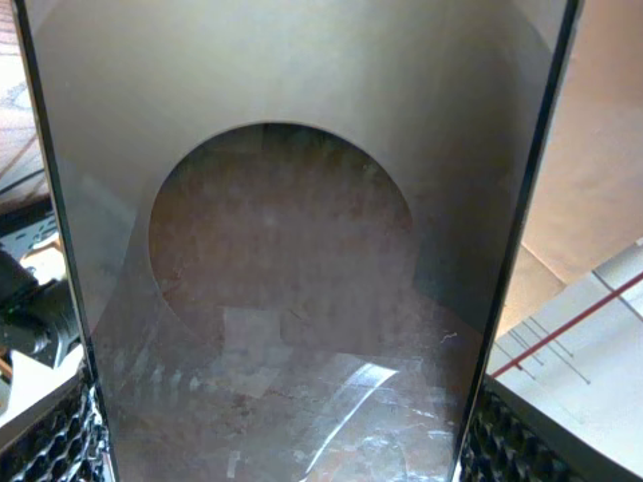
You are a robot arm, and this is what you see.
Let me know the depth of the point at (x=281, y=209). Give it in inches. roughly 2.9 in
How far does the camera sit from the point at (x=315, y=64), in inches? roughly 2.6 in
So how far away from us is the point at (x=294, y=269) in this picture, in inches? roughly 3.1 in
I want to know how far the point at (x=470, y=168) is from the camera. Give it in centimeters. roughly 7.2 cm
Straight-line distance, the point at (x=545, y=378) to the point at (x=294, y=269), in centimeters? roughly 375.0 cm
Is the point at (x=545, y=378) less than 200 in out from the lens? yes
